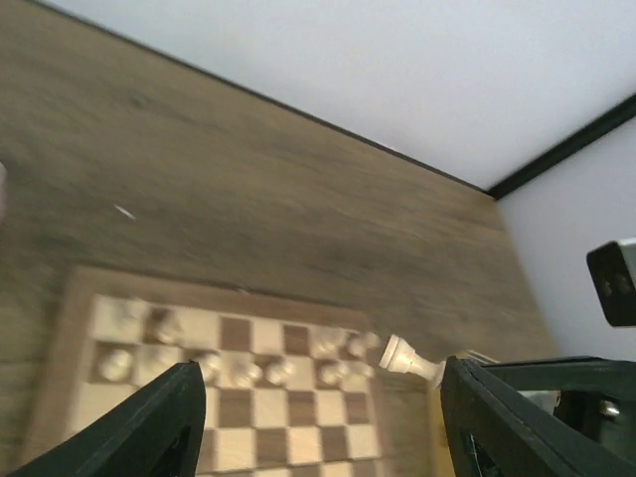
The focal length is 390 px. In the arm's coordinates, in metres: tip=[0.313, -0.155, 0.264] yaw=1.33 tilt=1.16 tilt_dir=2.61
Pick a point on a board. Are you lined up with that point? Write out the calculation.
Board: pixel (303, 426)
Going straight down, the gripper lands at: (125, 475)
Offset right in the image: about 0.128 m
Offset up in the image: about 0.041 m
Image right, in the arm's axes = (cos(yaw), sin(yaw)) = (cos(1.33), sin(1.33)) = (0.238, 0.971)
Image up, in the arm's axes = (-sin(yaw), cos(yaw)) = (-0.971, 0.238)
Move = offset right * image right + offset up * image up = 0.128 * (0.238, 0.971) + 0.041 * (-0.971, 0.238) = (-0.009, 0.134) m
Goal = tip + move = (0.313, -0.155) + (-0.009, 0.134) = (0.304, -0.021) m
Length of the move = sqrt((-0.009)^2 + 0.134^2) = 0.134 m
Lined up (within 0.02 m)? 0.134 >= 0.02, so no
